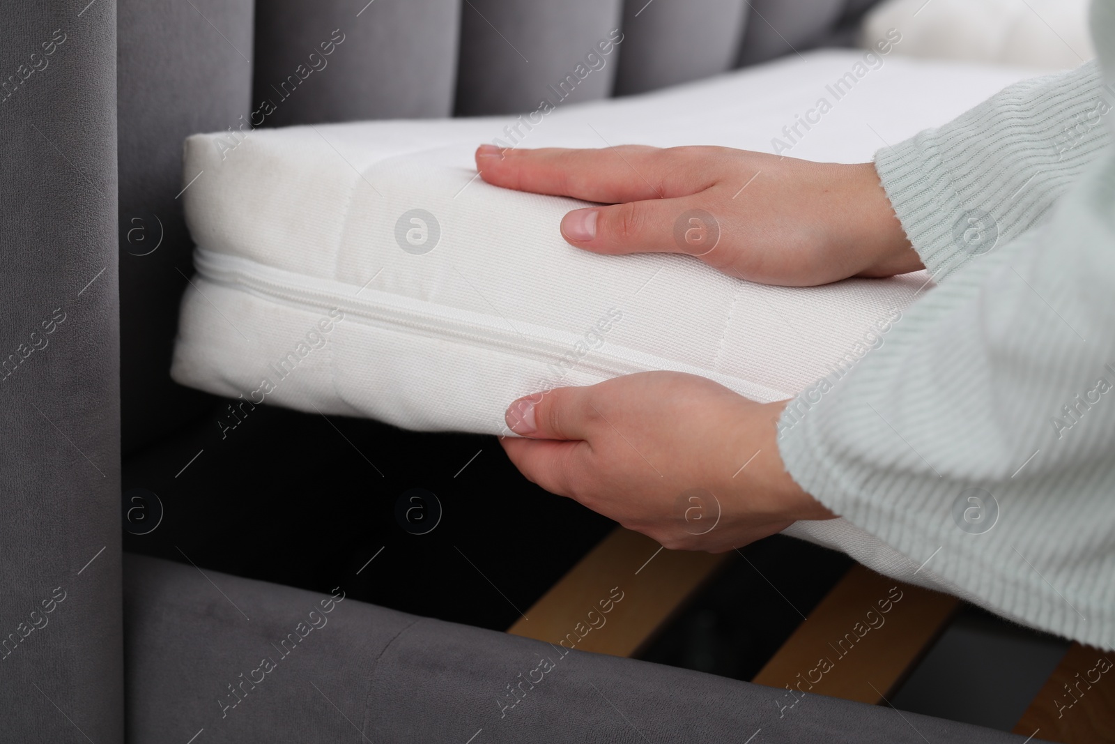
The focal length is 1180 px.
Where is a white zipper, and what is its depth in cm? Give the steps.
Location: (440, 319)
Endpoints: (194, 266), (783, 395)
Size in the image = √((783 − 194)² + (395 − 266)²) = 603 px
Physical size ≈ 24.0 cm
Distance = focal length × physical size / size in the image = 1180 × 24.0 / 603 = 47.0 cm
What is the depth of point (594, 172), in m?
0.48
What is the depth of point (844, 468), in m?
0.40
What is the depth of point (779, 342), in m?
0.45
